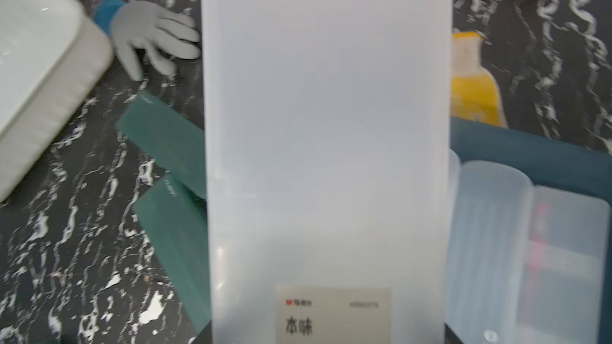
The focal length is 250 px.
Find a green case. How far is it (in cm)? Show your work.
Location: (155, 126)
Opposite edges: (157, 163), (190, 122)
Span in pixels = sqrt((190 - 157)^2 + (163 - 122)^2) = 53 px
Physical span ≈ 7.1 cm
Depth = focal length * physical span / span in pixels = 250 * 7.1 / 53 = 33.5 cm
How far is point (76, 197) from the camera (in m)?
0.387
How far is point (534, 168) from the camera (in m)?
0.262
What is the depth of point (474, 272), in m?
0.244
